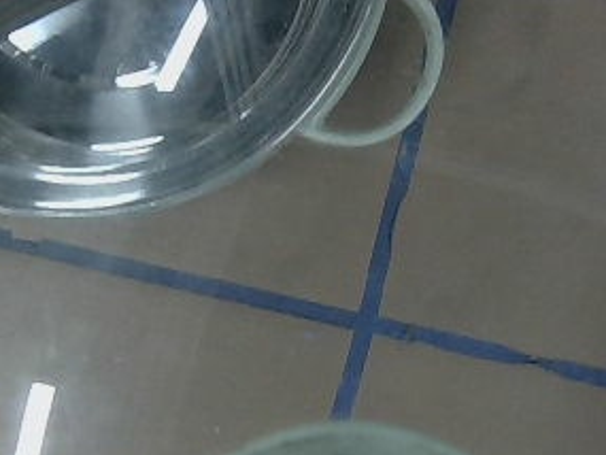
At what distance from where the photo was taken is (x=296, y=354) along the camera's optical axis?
0.51 m

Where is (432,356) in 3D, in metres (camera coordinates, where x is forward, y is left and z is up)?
(0.521, -0.069, -0.068)

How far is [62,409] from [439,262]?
210 millimetres

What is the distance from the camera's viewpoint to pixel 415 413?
1.706ft

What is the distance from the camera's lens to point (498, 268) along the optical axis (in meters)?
0.51

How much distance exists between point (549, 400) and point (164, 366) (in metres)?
0.20

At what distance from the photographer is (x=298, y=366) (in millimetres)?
515

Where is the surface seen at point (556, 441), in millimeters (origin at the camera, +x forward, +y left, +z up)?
(518, -134, -113)

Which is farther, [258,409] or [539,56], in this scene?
[258,409]

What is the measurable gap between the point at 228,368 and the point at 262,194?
3.68 inches

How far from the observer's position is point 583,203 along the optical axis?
1.605 feet

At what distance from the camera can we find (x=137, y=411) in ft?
1.68

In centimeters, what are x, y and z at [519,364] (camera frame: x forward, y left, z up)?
(52.2, -11.5, -7.3)

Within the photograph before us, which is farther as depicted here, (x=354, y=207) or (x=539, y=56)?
(x=354, y=207)

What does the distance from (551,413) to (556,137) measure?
15.0 centimetres

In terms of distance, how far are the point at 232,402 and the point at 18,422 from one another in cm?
11.1

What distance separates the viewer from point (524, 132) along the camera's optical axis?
0.48m

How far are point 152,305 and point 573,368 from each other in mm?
225

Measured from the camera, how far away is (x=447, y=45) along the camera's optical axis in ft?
1.57

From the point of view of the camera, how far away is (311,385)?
0.52 meters
